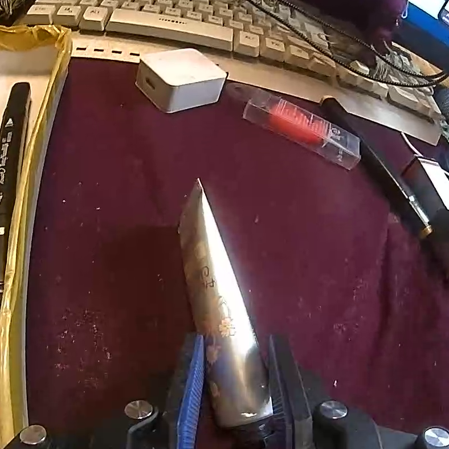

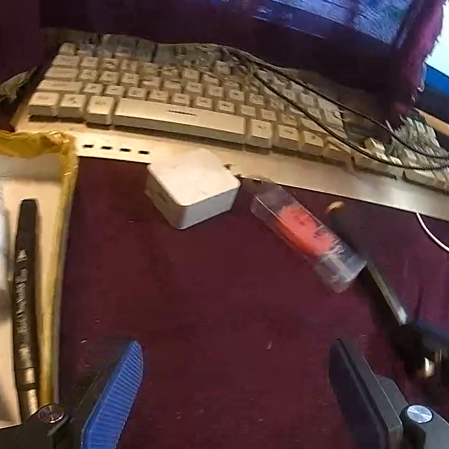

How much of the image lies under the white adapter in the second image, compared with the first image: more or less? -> Less.
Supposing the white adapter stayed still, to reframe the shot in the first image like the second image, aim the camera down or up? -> Up.
